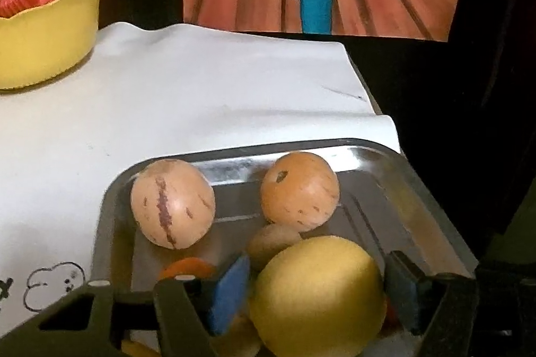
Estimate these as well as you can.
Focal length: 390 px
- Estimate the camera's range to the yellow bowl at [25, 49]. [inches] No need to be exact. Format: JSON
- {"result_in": 12}
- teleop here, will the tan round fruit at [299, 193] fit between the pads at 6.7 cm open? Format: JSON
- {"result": true}
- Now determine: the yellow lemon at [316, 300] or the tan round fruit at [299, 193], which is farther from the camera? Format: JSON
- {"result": "tan round fruit"}
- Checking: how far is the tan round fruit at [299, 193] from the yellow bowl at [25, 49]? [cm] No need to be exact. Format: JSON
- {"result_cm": 32}
